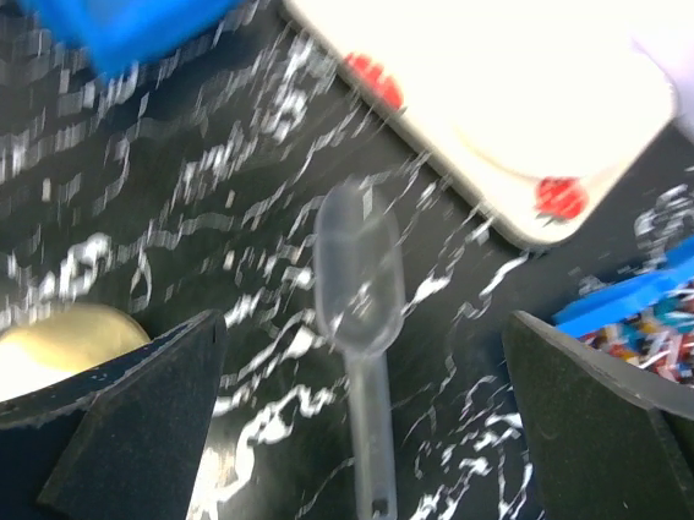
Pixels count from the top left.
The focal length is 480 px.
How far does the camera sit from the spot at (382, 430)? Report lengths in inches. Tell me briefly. The estimated depth of the spot at (382, 430) from the camera is 12.2 in.
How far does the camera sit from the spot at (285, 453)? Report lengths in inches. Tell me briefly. The estimated depth of the spot at (285, 453) from the camera is 12.9 in.
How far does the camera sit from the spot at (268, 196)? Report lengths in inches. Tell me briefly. The estimated depth of the spot at (268, 196) from the camera is 14.9 in.
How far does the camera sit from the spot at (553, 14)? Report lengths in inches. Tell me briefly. The estimated depth of the spot at (553, 14) from the camera is 17.6 in.
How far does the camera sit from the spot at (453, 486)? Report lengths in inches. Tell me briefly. The estimated depth of the spot at (453, 486) from the camera is 13.4 in.
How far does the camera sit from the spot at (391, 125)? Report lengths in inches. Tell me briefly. The estimated depth of the spot at (391, 125) from the camera is 16.4 in.
